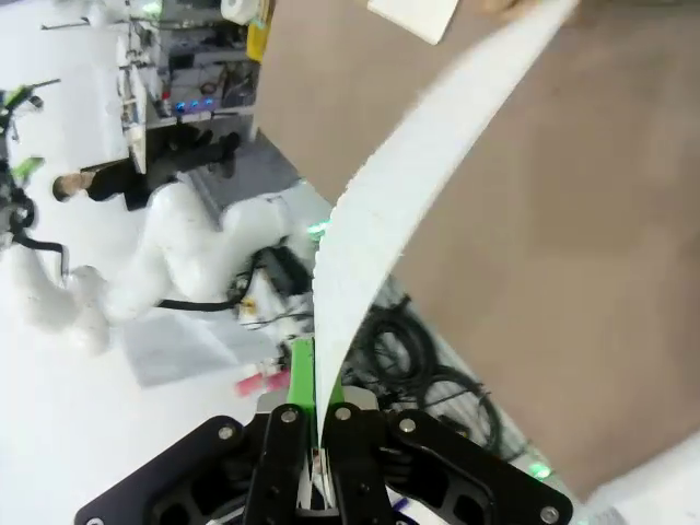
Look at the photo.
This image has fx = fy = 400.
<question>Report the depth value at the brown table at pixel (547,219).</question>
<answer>The brown table at pixel (547,219) appears at a camera distance of 38.7 cm.</answer>
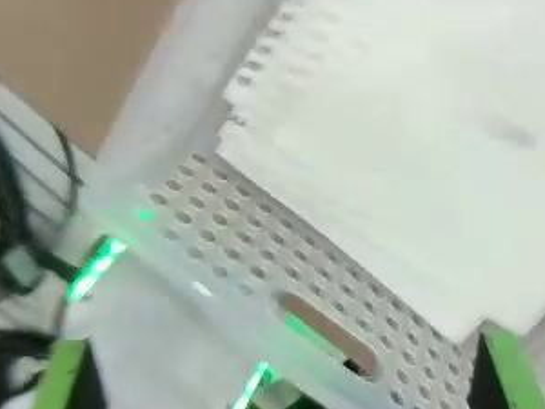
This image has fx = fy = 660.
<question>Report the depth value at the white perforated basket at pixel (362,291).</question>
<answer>The white perforated basket at pixel (362,291) appears at a camera distance of 28.7 cm.</answer>
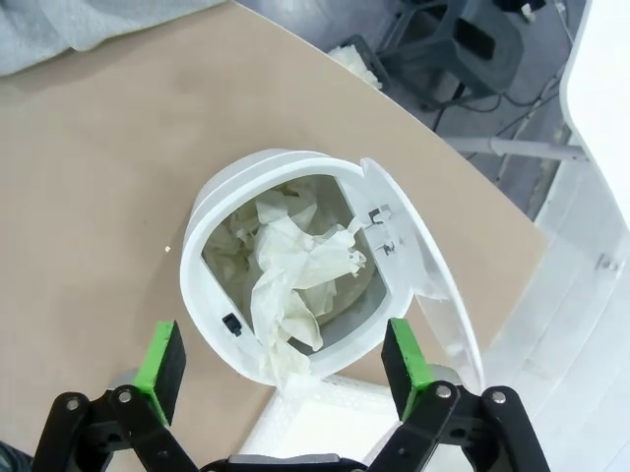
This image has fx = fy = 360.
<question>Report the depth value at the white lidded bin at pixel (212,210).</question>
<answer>The white lidded bin at pixel (212,210) appears at a camera distance of 17.4 cm.</answer>
